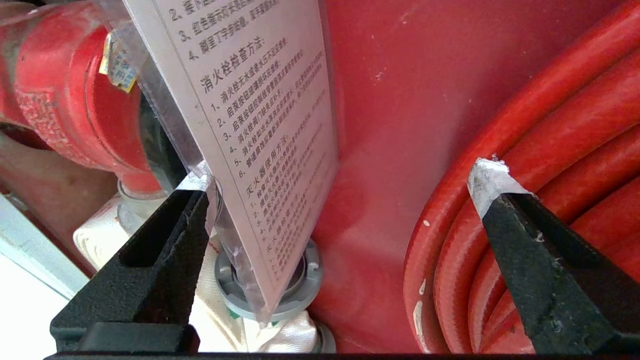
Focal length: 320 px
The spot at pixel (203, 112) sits 11.9 centimetres from the camera.
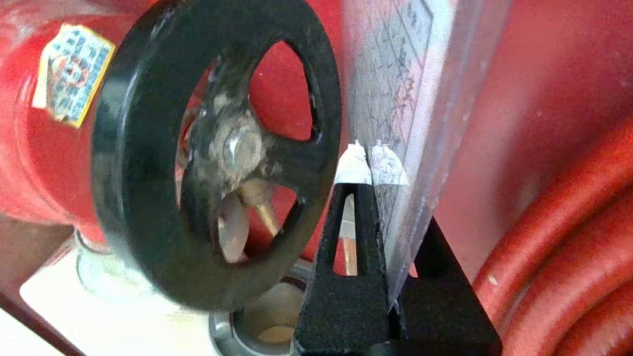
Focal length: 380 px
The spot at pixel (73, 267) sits 29.1 centimetres from the camera.
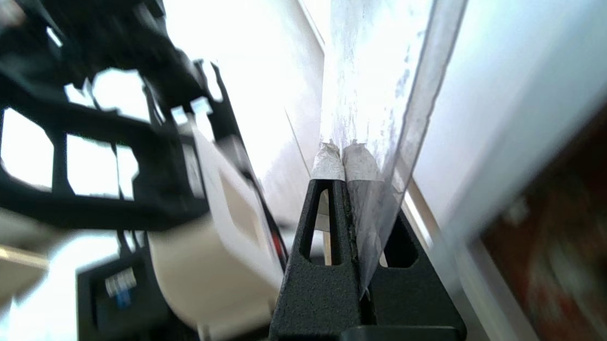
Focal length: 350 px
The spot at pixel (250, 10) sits 215.8 centimetres from the camera.
